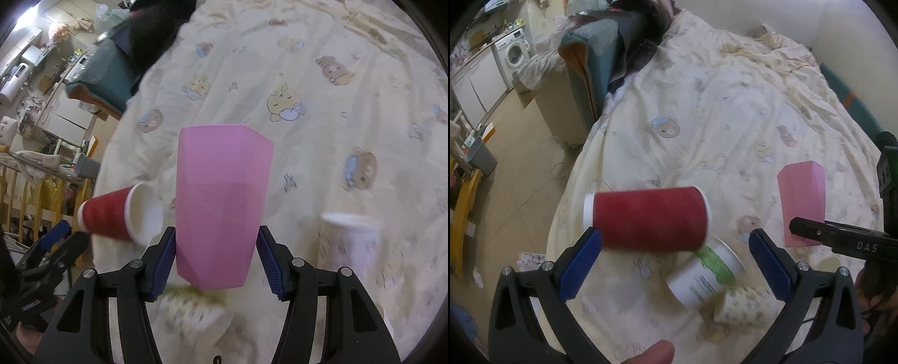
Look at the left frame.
[request] Could you tell me the width of the pink faceted cup located at <221, 207>?
A. 0.052 meters
B. 0.024 meters
[reply] A
